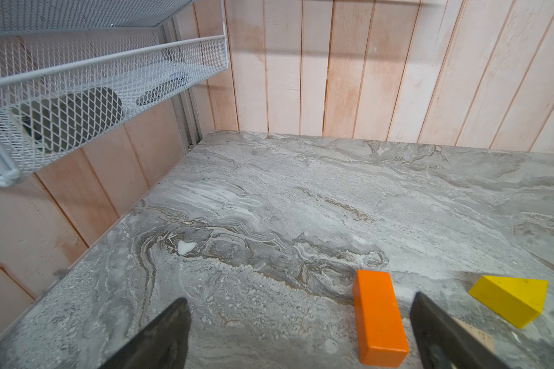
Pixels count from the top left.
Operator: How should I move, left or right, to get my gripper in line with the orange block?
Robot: Right.
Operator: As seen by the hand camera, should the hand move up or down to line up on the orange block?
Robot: Down.
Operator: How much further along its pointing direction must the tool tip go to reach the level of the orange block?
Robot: 1.0 in.
